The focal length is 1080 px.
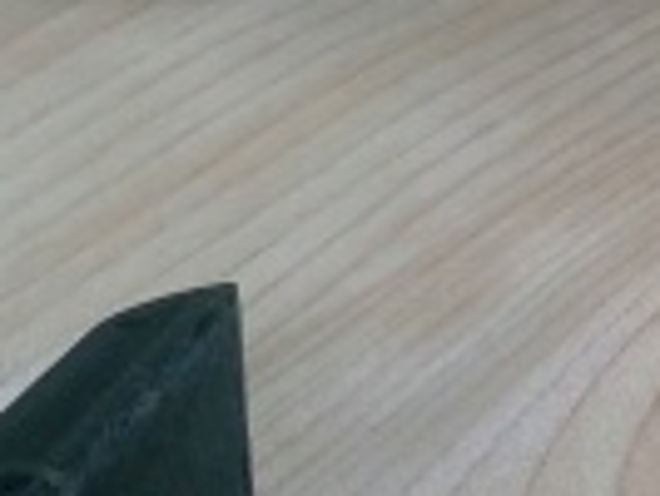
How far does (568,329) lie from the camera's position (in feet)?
0.469

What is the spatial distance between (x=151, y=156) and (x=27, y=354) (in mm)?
35

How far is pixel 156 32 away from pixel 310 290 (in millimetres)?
53

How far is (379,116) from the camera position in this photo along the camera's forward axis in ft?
0.543

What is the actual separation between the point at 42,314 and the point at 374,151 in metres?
0.051

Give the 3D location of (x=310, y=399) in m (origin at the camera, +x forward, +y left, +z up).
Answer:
(0.135, 0.002, -0.019)

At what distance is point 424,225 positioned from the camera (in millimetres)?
153

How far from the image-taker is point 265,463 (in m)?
0.130

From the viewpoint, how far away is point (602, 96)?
17.2cm

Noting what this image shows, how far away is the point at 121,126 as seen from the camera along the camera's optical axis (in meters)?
0.162

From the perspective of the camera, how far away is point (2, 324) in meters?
0.140

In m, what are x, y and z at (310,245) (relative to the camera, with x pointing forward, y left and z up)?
(0.150, 0.002, 0.000)

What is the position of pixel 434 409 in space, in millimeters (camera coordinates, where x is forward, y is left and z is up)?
(135, -13, -20)

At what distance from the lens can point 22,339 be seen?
139 millimetres

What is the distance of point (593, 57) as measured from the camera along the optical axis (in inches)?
6.96
